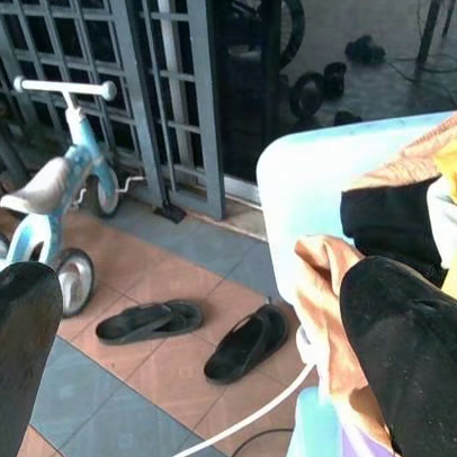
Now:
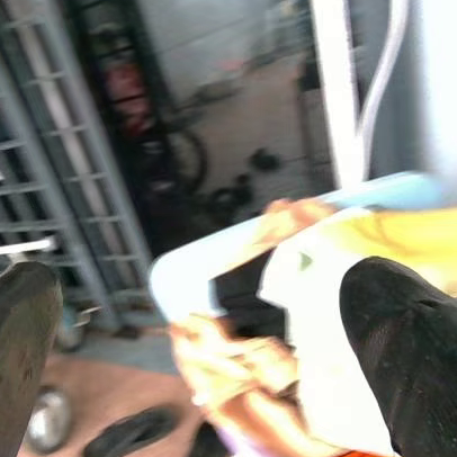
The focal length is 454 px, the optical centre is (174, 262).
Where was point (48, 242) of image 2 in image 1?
[107, 89]
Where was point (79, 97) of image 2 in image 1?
out of view
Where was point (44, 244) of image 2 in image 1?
[102, 90]
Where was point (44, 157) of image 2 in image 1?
out of view
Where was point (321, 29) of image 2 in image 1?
out of view
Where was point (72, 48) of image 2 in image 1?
out of view
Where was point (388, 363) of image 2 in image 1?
on the gripper
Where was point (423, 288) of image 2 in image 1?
on the gripper
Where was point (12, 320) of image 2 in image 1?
on the gripper
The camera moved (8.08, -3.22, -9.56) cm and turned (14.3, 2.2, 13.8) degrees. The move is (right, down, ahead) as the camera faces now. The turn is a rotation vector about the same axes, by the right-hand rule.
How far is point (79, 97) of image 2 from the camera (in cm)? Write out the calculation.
Match in image 1: out of view, so can't triangulate
Depth ~ 106.7 cm
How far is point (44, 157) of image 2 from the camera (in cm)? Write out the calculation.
Match in image 1: out of view, so can't triangulate
Depth ~ 119.8 cm
